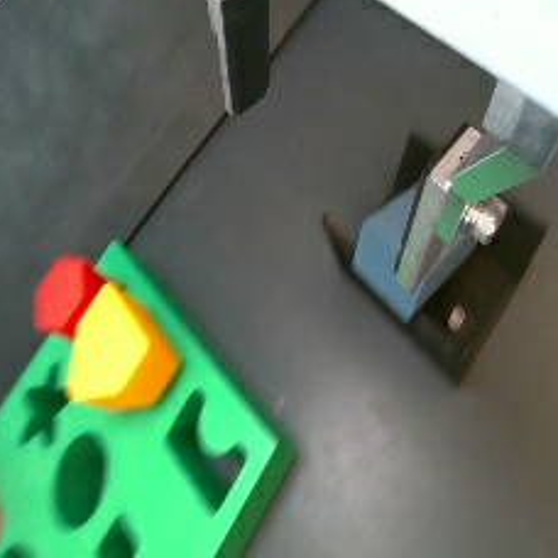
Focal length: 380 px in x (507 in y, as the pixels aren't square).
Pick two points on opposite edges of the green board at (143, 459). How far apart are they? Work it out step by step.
Real size ≈ 23.9 cm
Edge pixels: (23, 377), (250, 531)
Size in the image = √((250 - 23)² + (531 - 377)²) = 274 px
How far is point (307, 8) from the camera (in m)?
0.465
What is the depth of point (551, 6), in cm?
5.9
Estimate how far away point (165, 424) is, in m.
0.297
